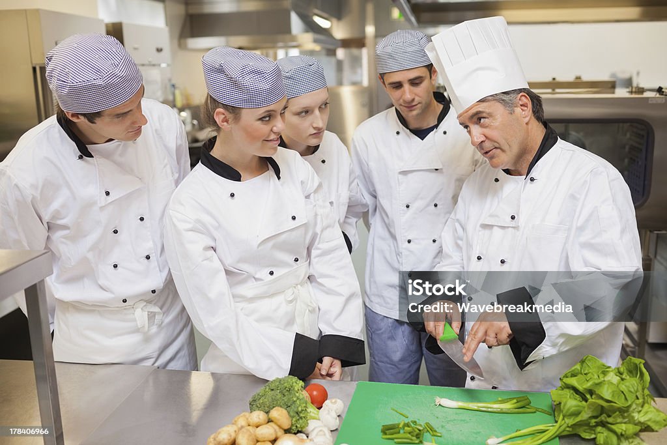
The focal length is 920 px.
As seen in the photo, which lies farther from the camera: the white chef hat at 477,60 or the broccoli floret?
The white chef hat

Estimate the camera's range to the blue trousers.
2.90 metres

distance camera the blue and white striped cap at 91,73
2.19 metres

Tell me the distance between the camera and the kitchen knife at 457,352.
2.25 metres

